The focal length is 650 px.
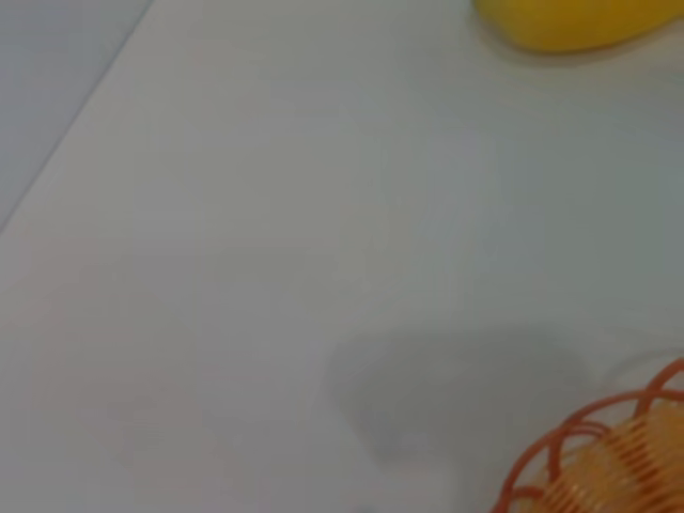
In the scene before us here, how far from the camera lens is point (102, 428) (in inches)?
12.65

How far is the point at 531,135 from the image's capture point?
345mm

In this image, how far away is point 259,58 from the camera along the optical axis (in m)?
0.448

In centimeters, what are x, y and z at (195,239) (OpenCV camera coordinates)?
(-8.0, -1.1, 37.3)

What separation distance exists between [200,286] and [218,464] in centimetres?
10.0

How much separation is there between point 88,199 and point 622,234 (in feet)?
1.026

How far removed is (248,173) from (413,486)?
0.685ft

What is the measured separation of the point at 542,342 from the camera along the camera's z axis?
0.919 feet

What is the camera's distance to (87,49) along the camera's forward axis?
434 millimetres

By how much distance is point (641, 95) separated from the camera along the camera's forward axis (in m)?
0.338

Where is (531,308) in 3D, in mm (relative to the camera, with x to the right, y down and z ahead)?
(87, 22, 290)

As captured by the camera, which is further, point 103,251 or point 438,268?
point 103,251

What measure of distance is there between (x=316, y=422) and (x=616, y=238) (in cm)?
15.8

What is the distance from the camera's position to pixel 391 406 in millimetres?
284

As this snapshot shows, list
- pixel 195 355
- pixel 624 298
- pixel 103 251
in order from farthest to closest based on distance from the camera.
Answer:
pixel 103 251
pixel 195 355
pixel 624 298

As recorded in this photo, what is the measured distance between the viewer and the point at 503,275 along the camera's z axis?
304 millimetres

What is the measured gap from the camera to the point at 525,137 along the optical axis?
0.345 metres

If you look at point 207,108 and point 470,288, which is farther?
point 207,108

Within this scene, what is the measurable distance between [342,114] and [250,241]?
9.9 centimetres

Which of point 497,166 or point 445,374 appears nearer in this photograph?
point 445,374

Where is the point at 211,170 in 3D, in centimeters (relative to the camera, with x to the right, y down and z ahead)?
(-7.6, -5.5, 40.1)

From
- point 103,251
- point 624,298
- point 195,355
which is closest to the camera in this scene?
point 624,298

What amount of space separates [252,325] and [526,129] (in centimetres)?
17.7
